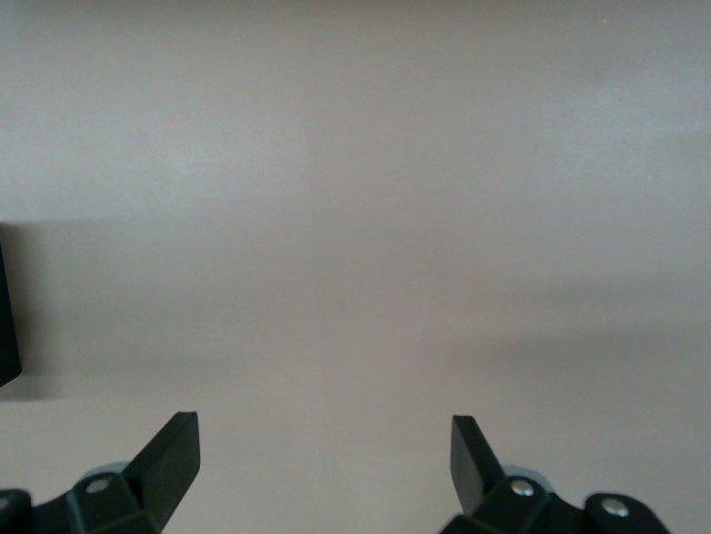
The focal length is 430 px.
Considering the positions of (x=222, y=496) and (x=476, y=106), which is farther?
(x=222, y=496)

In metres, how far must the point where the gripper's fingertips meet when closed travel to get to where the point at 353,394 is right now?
0.447

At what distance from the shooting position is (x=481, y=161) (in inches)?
21.37

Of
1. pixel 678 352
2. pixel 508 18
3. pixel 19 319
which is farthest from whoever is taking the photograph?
pixel 19 319

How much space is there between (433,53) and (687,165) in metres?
0.344

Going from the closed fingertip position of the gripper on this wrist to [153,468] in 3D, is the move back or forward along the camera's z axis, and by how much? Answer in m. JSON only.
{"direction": "back", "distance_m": 0.048}

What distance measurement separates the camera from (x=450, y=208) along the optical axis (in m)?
0.553

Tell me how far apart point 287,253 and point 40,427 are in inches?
18.02

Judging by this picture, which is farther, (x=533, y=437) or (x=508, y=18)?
(x=533, y=437)

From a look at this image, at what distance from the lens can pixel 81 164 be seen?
570 millimetres

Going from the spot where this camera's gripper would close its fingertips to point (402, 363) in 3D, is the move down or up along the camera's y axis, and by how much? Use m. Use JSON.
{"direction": "down", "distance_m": 0.069}

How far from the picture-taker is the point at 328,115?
0.544 meters

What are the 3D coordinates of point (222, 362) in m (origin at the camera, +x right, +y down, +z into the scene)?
(-0.190, 0.130, 0.600)

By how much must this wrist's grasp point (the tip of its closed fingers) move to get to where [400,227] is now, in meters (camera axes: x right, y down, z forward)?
(0.066, -0.113, 0.396)

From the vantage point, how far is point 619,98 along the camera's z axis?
0.523m

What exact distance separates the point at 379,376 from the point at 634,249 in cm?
37.2

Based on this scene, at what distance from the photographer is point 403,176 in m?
0.550

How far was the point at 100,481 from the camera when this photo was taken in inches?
4.28

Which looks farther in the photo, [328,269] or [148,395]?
[148,395]

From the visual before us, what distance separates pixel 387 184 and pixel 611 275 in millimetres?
315

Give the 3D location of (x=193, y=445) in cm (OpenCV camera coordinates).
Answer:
(-5.6, 6.1, 14.6)

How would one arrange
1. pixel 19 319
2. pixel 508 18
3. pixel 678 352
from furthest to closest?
pixel 19 319 > pixel 678 352 > pixel 508 18

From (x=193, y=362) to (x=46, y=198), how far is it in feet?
0.981

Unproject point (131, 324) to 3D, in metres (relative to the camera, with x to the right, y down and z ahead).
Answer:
(-0.318, 0.078, 0.599)

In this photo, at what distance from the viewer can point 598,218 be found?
54.5cm

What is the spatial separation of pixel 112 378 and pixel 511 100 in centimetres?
66.0

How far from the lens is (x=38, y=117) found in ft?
1.849
